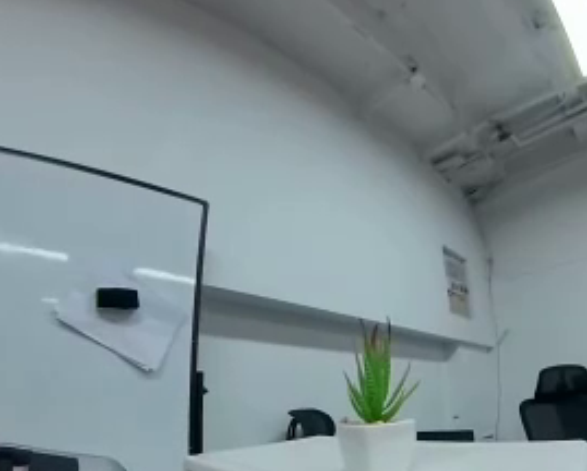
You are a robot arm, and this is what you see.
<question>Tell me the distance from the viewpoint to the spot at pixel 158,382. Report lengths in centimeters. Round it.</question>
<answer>Around 80 cm.</answer>
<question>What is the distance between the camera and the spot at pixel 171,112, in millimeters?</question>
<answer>Around 1378 mm.</answer>
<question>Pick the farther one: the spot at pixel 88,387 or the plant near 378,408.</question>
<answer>The spot at pixel 88,387.</answer>
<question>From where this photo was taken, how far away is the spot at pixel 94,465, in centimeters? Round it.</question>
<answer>Around 17 cm.</answer>
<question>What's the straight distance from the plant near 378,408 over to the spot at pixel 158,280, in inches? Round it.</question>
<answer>Around 33 in.</answer>
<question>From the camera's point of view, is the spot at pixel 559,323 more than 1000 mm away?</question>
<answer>Yes.</answer>
